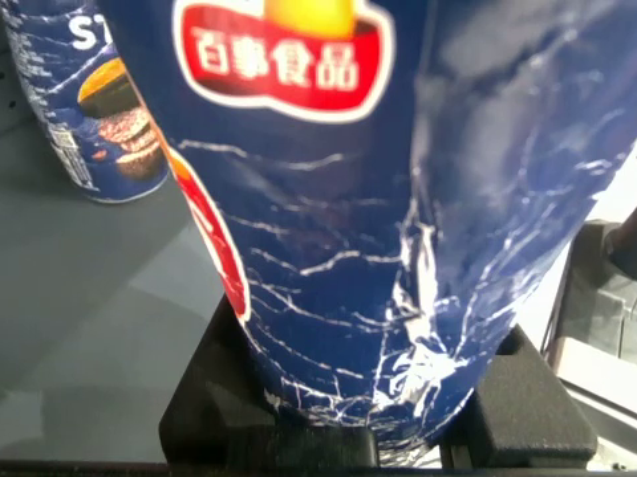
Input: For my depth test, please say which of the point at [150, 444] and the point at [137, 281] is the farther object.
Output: The point at [137, 281].
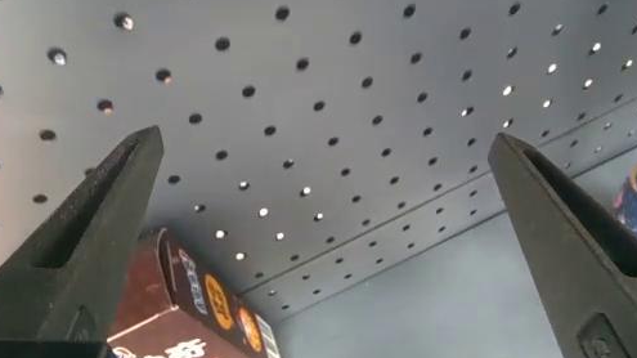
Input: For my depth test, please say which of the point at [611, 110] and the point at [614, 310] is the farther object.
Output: The point at [611, 110].
